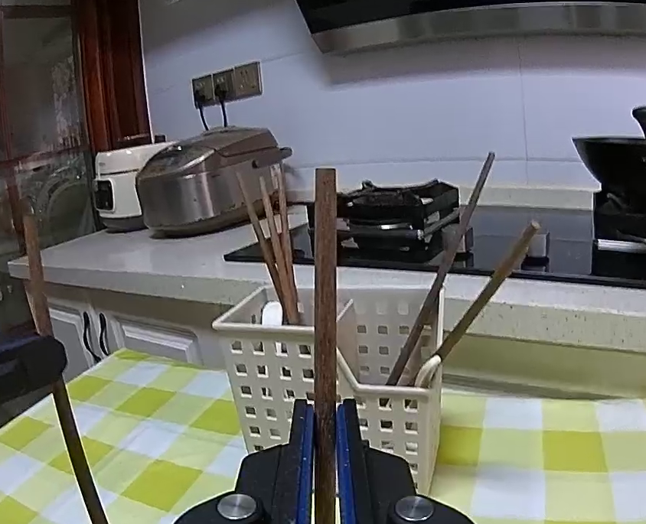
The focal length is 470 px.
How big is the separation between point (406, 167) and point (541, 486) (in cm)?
86.5

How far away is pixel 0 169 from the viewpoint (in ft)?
3.834

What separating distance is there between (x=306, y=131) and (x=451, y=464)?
98.7cm

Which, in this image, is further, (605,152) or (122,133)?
(122,133)

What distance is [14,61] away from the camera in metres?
1.149

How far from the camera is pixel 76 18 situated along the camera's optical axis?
130.7 centimetres

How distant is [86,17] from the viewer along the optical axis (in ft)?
4.284

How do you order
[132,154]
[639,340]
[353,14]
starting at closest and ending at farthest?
[639,340] → [353,14] → [132,154]

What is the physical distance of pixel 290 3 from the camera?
1105mm

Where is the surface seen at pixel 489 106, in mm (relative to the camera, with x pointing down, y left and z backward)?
(-341, -357, -940)

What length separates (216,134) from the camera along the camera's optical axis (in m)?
1.025

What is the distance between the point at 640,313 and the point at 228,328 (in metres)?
0.363

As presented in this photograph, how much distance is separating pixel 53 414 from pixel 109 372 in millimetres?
115

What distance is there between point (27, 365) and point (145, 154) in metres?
1.104

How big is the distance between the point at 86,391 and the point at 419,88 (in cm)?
89.7

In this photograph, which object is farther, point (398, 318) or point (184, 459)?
point (184, 459)

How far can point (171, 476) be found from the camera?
371 millimetres

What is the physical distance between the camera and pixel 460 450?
0.370 metres

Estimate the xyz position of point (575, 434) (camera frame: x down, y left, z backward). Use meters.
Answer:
(0.150, -0.228, -0.359)

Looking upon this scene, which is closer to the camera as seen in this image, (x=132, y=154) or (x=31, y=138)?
(x=132, y=154)

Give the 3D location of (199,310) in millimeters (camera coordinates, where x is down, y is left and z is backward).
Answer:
(74, 192, -713)

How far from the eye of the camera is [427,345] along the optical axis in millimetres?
345

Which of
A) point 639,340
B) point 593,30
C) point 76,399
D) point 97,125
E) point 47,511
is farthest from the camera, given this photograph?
point 97,125
